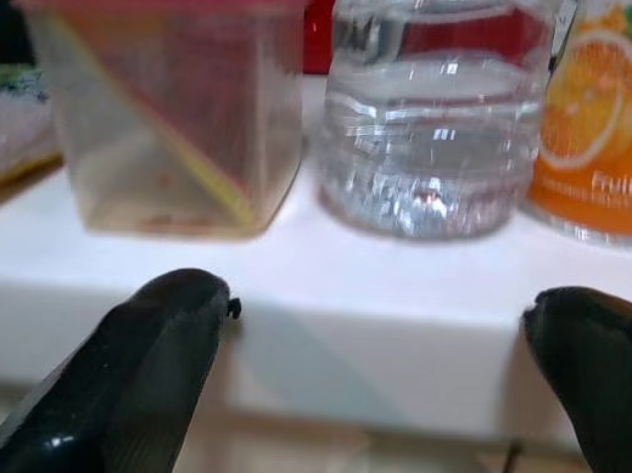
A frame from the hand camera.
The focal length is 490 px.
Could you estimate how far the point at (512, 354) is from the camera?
roughly 10.7 cm
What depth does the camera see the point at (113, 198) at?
roughly 13.9 cm
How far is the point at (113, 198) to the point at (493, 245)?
roughly 10.6 cm
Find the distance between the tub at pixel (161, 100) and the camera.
roughly 12.4 cm
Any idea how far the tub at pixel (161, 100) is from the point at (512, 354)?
roughly 10.2 cm
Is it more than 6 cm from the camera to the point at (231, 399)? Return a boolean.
true
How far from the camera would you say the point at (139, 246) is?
roughly 13.7 cm
